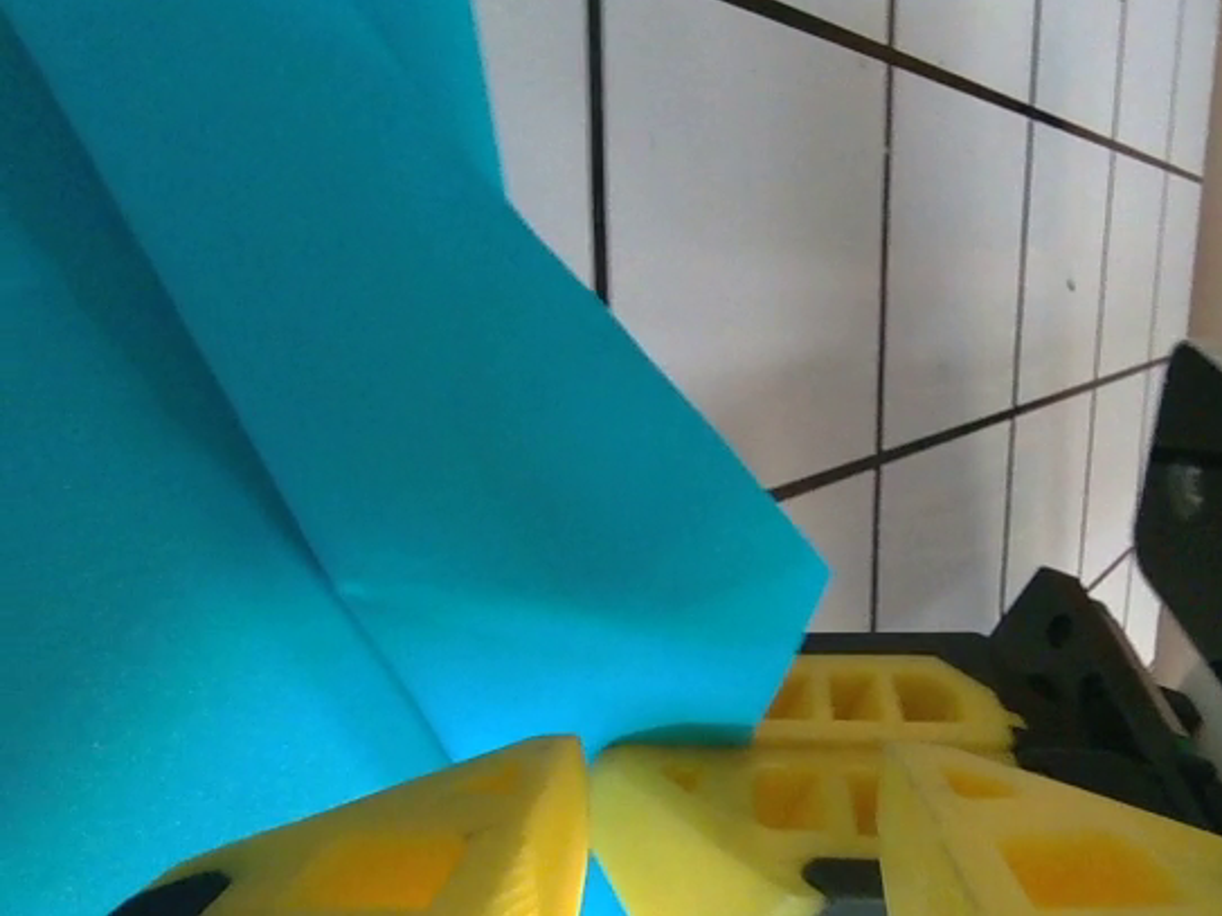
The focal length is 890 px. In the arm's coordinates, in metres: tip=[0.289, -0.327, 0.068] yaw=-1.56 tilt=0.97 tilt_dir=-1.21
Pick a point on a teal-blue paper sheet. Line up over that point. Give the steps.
Teal-blue paper sheet: pixel (543, 543)
Going straight down, the gripper lands at: (451, 674)
Gap right in the image ≈ 0.007 m
Gap up in the image ≈ 0.019 m
Image right, in the arm's axes = (cos(yaw), sin(yaw)) = (cos(-1.56), sin(-1.56)) = (0.011, -1.000)
Image up, in the arm's axes = (-sin(yaw), cos(yaw)) = (1.000, 0.011)
Move = gap right × image right + gap up × image up = 0.007 × (0.011, -1.000) + 0.019 × (1.000, 0.011) = (0.019, -0.007) m
Target = tip + move = (0.289, -0.327) + (0.019, -0.007) = (0.308, -0.334) m
Distance to move = √(0.019² + (-0.007)²) = 0.02025 m
Lined up to begin with (within 0.02 m)? 0.02025 ≥ 0.02, so no
